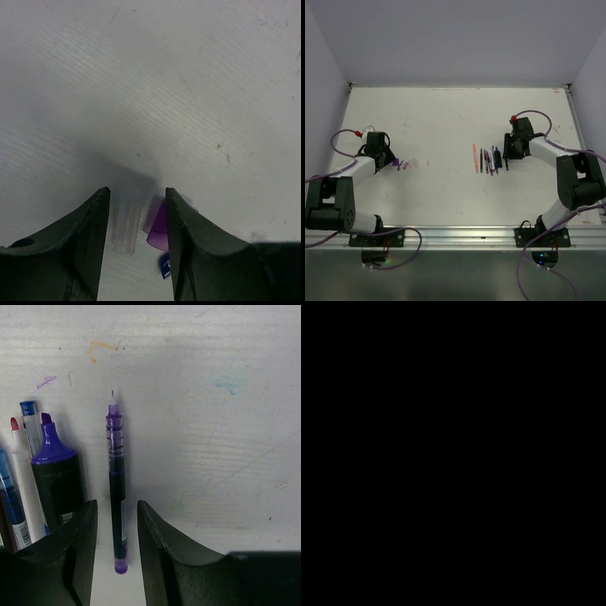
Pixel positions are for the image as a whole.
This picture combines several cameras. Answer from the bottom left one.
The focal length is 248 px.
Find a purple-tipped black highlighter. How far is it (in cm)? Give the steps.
Position in the image: (56, 474)
Edge pixels: (34, 475), (79, 464)
Span in the image = √((79 - 34)² + (475 - 464)²) = 46 px
Real span ≈ 2.7 cm
Depth = focal length × real span / span in the image = 248 × 2.7 / 46 = 14.6 cm
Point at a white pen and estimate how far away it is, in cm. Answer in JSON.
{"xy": [28, 480], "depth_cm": 15.7}
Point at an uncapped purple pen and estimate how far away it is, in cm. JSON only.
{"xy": [114, 467], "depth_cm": 14.5}
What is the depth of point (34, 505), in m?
0.16
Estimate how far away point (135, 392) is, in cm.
13.5
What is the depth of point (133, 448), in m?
0.15
